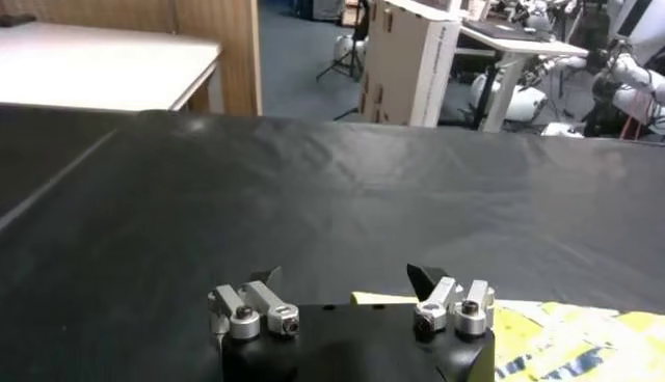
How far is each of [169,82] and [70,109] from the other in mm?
205

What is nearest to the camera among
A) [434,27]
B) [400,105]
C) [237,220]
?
[237,220]

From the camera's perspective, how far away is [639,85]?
1475 mm

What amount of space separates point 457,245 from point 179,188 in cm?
31.7

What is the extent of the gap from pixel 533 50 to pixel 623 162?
2.879 feet

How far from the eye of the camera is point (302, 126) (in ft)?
1.820

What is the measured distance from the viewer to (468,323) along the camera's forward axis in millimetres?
150

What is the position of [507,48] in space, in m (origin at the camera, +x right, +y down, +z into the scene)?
(0.636, -0.525, 1.234)

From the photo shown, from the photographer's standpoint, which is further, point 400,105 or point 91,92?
point 400,105

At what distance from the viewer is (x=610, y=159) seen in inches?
21.81

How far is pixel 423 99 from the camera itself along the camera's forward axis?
1201mm

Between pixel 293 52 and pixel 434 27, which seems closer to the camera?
pixel 434 27

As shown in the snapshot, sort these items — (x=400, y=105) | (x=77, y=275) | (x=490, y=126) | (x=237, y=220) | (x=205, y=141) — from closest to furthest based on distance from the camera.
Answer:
1. (x=77, y=275)
2. (x=237, y=220)
3. (x=205, y=141)
4. (x=400, y=105)
5. (x=490, y=126)

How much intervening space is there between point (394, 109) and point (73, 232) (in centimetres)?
123.5

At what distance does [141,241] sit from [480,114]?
2.511 meters

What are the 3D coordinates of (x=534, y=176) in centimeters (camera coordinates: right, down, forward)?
(29.1, -2.3, 48.9)

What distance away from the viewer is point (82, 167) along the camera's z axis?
409 millimetres

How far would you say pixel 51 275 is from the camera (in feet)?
0.930

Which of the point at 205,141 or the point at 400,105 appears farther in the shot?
the point at 400,105

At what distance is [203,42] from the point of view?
0.983 metres

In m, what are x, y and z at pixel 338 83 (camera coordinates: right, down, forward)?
(0.050, -1.026, 3.216)

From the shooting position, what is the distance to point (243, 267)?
12.16 inches

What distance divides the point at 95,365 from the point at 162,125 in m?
0.375
